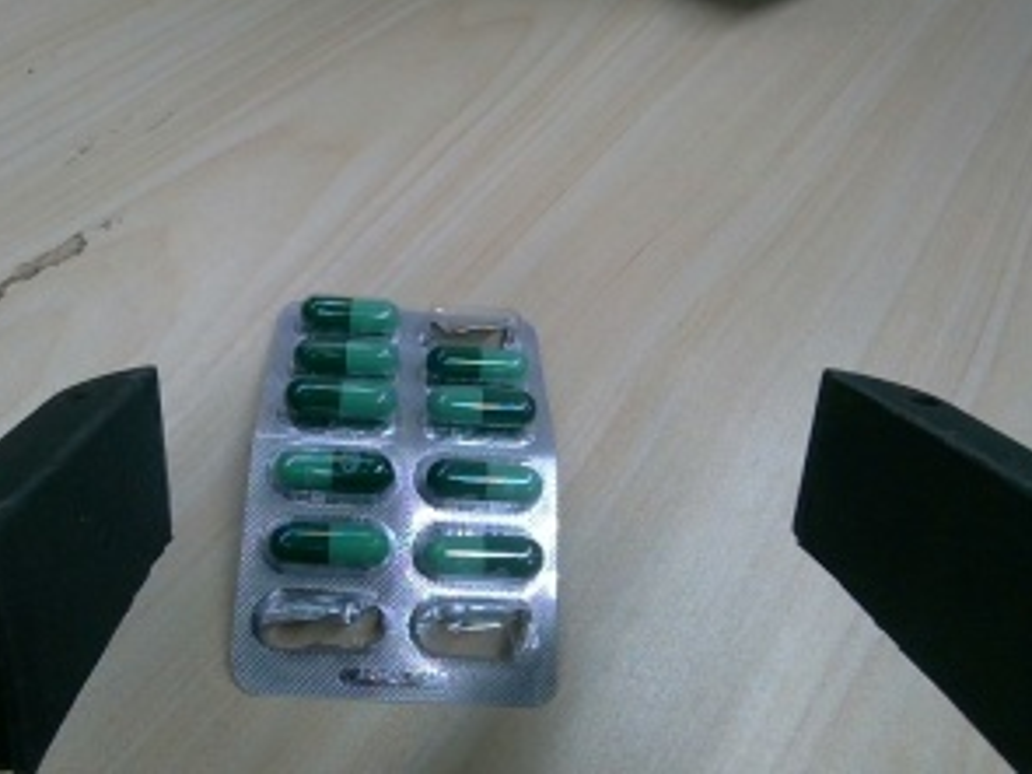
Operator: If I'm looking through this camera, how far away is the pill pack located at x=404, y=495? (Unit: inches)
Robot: Approximately 5.6 in.
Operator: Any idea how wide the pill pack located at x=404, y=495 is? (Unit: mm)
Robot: The pill pack located at x=404, y=495: about 58 mm.
